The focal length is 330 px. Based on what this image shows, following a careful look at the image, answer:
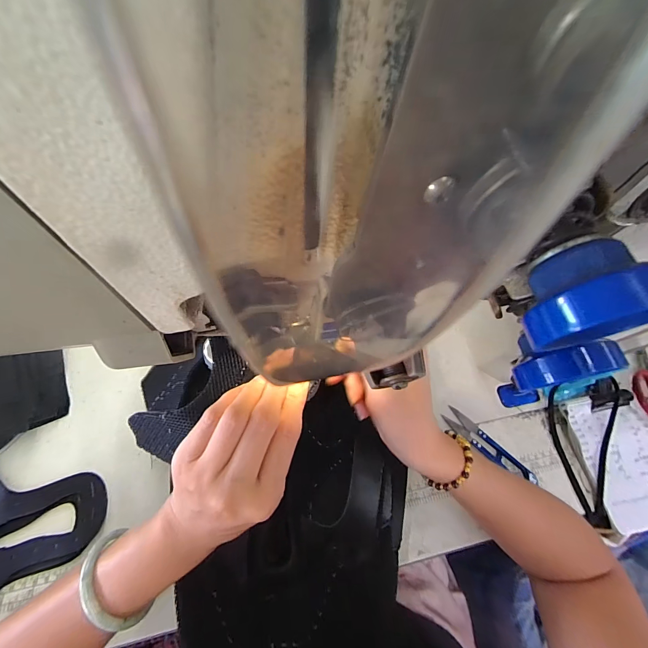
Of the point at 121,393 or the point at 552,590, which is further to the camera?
the point at 121,393

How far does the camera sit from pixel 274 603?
0.280 metres

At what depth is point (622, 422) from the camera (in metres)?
0.415

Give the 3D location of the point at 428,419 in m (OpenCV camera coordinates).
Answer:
(0.073, 0.067, 0.231)

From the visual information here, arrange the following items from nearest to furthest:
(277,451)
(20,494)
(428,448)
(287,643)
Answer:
1. (277,451)
2. (428,448)
3. (287,643)
4. (20,494)

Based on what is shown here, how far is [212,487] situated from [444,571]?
535mm

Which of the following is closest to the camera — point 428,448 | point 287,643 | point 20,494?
point 428,448

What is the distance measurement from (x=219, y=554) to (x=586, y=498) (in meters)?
0.402

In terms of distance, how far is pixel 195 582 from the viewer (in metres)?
0.286

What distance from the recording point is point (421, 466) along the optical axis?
0.234 meters

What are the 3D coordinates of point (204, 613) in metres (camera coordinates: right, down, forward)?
(-0.100, 0.242, 0.278)

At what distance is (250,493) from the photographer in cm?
17.7

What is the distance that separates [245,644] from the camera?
27.0 cm

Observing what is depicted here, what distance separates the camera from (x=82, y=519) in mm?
344

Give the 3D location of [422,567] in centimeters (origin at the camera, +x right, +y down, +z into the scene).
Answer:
(14.3, 35.5, 48.4)

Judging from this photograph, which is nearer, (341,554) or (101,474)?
(341,554)

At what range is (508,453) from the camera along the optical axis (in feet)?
1.282

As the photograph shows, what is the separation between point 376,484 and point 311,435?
0.077 meters

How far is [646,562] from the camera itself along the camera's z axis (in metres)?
0.674

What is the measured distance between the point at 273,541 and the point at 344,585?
0.234 feet

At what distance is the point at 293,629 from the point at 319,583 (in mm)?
38

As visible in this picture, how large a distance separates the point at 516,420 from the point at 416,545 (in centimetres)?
19.9

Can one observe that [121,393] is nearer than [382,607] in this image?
No
